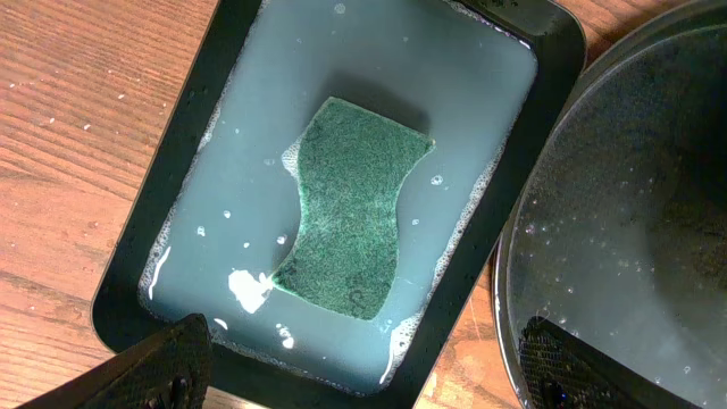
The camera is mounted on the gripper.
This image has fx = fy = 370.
<question>Need the left-right offset of the green sponge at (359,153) wrt the fingertips. Report lengths in millimetres. A rough figure will do. Don't use digits.</question>
<answer>left: three millimetres</answer>
<question>Question for the scene: gripper goes 97 millimetres ahead in its facing direction — is the green sponge still beyond it?</question>
<answer>yes</answer>
